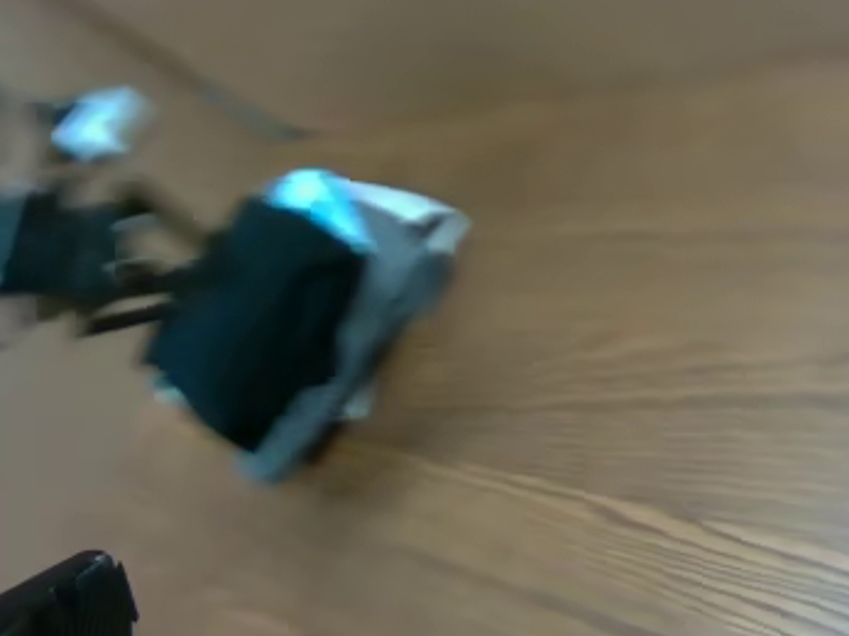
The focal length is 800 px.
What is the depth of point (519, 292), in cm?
68.8
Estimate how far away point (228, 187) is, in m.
1.065
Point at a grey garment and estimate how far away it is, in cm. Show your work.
Pixel: (404, 267)
Endpoints: (299, 463), (408, 228)
Apparent size = √((408 − 299)² + (463 − 228)²) = 259 px
Real size ≈ 24.6 cm
Depth = focal length × real size / apparent size = 800 × 24.6 / 259 = 76.0 cm
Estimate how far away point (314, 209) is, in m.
0.764
